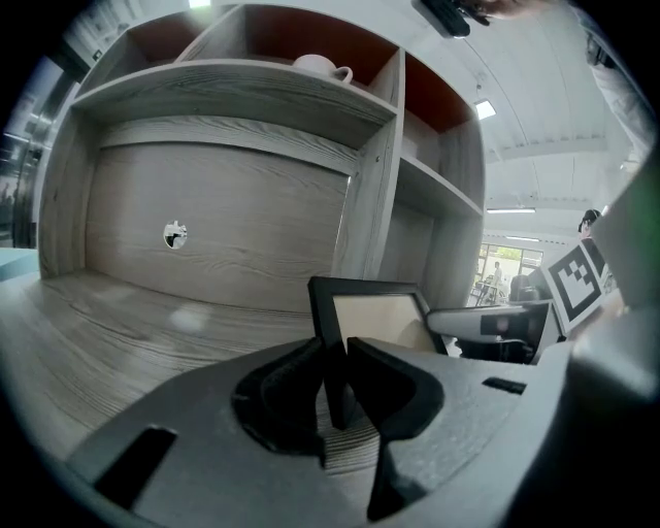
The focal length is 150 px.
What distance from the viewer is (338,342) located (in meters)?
0.106

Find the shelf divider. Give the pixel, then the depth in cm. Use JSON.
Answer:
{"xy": [378, 196], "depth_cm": 17.8}

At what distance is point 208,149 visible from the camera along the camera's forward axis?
18.9 centimetres

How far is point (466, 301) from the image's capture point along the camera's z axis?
0.862ft

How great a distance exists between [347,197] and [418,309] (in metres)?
0.224

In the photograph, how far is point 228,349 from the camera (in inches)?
5.96

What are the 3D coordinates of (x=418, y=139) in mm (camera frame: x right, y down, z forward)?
(220, -323, 312)

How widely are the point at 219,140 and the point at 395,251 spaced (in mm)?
409

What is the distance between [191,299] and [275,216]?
219mm

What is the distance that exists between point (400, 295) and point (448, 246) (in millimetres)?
275

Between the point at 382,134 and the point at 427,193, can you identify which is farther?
the point at 427,193

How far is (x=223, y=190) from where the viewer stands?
0.215m

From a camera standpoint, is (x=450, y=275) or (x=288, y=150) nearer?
(x=288, y=150)

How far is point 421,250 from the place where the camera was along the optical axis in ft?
1.204

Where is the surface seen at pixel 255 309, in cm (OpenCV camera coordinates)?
(-14.4, 8.5, 26.1)

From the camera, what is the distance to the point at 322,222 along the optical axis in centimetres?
27.9

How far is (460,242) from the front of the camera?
0.291 m

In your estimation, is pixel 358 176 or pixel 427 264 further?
pixel 427 264
